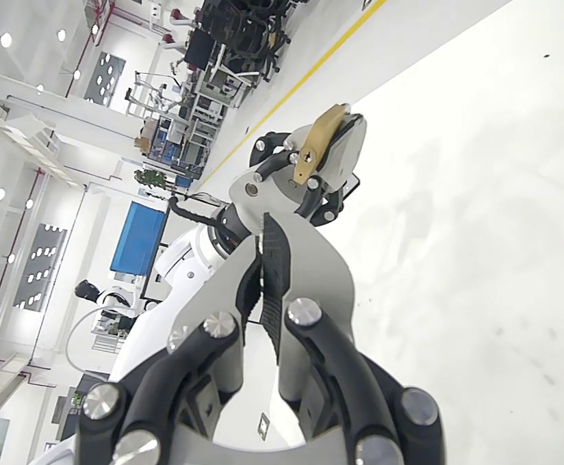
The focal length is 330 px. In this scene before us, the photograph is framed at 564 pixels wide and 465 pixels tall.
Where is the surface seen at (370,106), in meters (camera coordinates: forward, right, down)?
(0.539, 0.143, -0.203)

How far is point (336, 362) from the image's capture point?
0.077m

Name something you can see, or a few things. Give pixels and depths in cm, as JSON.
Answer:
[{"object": "padlock", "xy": [317, 139], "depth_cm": 21.0}]

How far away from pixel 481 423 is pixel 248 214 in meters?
0.259

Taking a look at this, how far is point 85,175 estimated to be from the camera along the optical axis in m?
5.588

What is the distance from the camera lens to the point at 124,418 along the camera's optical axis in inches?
2.58

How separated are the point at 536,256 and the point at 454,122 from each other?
0.584 ft

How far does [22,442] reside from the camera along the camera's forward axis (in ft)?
14.442

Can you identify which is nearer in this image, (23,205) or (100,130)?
(100,130)

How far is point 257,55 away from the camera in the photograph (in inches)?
153.70

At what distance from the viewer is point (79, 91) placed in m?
5.375

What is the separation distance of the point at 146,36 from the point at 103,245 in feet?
12.858

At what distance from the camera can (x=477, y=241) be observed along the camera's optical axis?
0.323m

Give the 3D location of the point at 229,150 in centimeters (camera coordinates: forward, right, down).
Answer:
(480.9, -73.9, -122.9)

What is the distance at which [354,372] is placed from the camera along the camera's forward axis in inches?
2.90

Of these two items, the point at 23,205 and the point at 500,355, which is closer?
the point at 500,355

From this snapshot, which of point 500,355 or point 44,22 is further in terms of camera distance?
point 44,22

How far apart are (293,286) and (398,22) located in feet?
7.348
